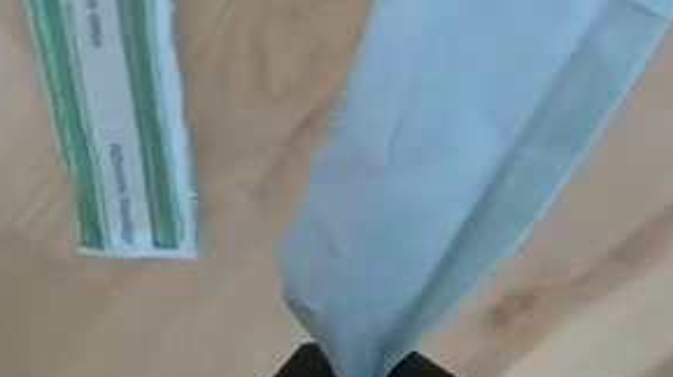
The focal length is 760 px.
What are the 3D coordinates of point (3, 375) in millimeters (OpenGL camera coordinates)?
(-97, -54, -209)

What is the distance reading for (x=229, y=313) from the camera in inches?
8.39

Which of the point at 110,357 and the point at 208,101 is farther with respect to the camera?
the point at 110,357

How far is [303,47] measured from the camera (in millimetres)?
184

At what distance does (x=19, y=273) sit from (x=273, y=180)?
0.241ft

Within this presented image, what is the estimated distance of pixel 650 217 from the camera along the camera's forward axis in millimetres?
222

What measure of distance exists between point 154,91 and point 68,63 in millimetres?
21

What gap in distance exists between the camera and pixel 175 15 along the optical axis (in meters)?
0.17

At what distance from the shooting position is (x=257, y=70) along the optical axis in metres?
0.18

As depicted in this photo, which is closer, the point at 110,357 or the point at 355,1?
the point at 355,1

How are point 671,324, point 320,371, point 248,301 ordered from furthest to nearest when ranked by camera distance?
point 671,324
point 248,301
point 320,371

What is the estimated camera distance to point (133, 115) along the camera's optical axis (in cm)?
18.0

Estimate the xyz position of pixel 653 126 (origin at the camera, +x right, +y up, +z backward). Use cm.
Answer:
(8.4, 1.6, -20.9)

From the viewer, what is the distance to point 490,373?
0.778 feet

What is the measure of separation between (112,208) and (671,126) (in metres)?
0.15

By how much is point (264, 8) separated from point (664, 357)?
0.17m

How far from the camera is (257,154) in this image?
0.19 meters
